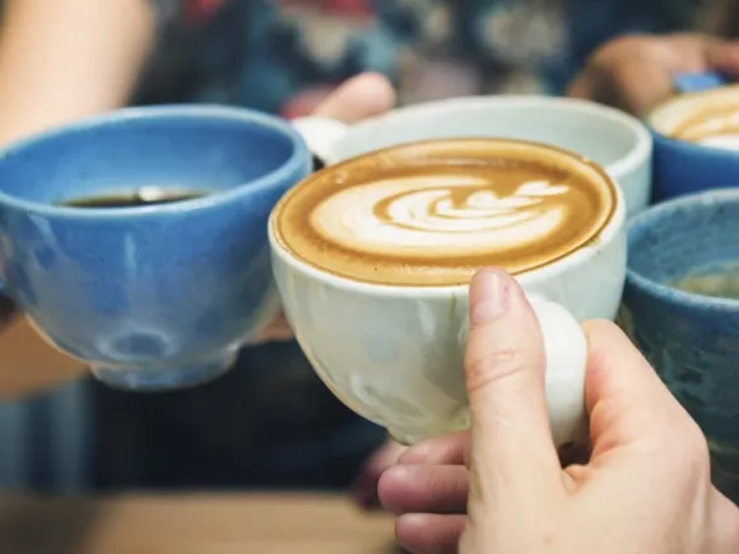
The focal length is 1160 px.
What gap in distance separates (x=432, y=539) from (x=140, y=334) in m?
0.14

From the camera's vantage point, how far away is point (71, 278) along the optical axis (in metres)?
0.44

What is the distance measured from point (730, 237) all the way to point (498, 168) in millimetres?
103

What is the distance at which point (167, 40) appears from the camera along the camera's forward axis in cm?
86

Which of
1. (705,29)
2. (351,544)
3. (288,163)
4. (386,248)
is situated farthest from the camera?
(705,29)

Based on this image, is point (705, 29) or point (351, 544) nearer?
point (351, 544)

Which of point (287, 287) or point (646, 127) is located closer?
point (287, 287)

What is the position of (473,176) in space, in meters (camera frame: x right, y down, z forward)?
(0.04, -0.04, 0.46)

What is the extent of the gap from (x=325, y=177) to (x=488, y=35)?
0.43 m

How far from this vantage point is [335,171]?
0.46 meters

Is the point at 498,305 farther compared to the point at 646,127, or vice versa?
the point at 646,127

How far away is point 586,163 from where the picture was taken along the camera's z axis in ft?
1.45

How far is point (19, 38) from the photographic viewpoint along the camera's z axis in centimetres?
79

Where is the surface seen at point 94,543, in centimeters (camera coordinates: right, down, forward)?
(-16, 15, 70)

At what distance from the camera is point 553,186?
1.42 feet

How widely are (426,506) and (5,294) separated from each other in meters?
0.21

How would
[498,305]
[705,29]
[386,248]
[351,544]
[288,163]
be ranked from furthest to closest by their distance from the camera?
[705,29] > [351,544] > [288,163] > [386,248] > [498,305]

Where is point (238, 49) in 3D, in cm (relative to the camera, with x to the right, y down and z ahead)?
(-10, -17, 87)

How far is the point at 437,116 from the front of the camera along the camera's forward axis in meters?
0.55

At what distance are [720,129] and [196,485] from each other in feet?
1.74

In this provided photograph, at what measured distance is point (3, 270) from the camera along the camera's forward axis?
47cm

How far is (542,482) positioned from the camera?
1.09 feet

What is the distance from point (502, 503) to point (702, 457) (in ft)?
0.23
